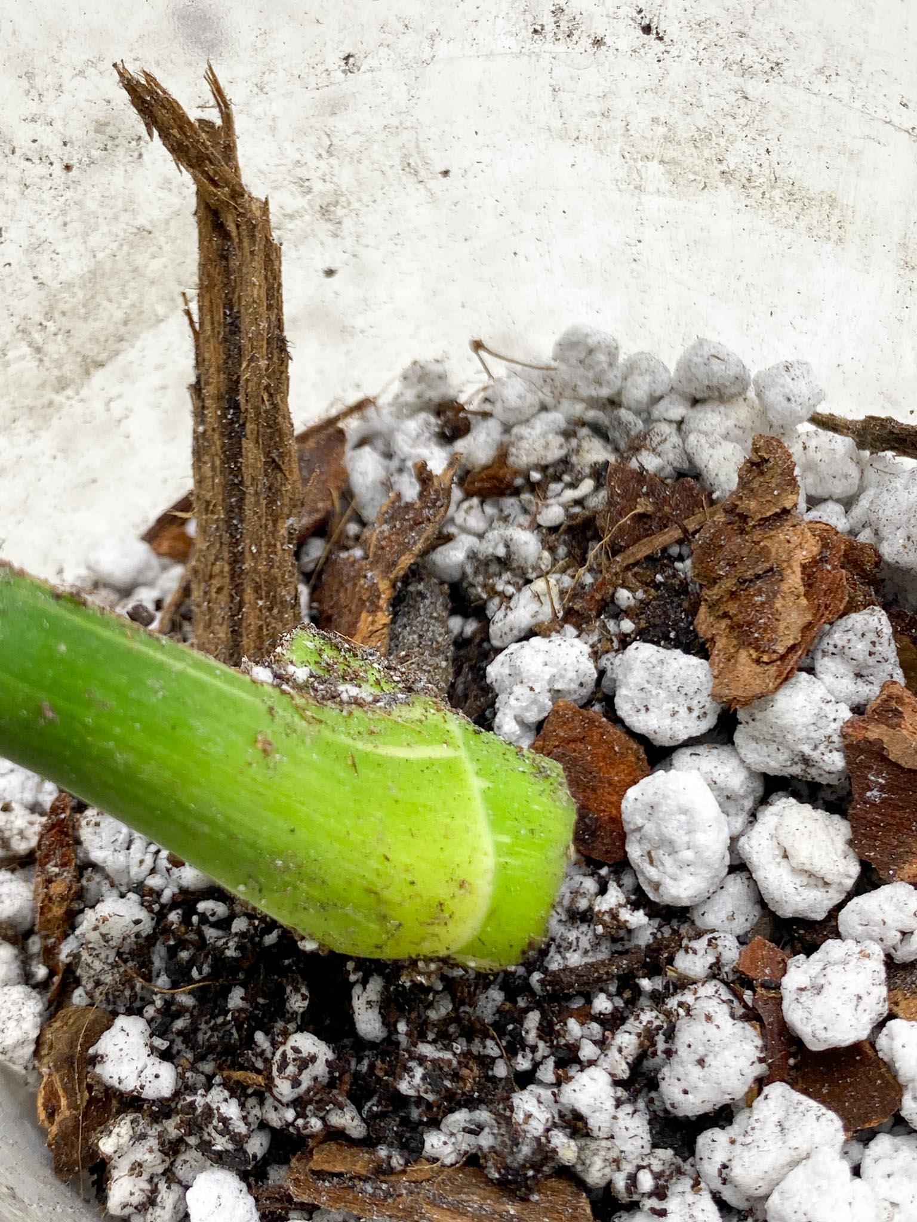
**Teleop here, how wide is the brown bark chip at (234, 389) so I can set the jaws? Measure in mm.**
about 9 mm

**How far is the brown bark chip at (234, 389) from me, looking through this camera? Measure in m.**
about 0.135 m

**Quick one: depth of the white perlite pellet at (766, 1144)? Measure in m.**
about 0.112 m

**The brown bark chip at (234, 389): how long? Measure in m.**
about 0.060 m

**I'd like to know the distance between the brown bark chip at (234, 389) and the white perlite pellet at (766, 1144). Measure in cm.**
about 8.6 cm

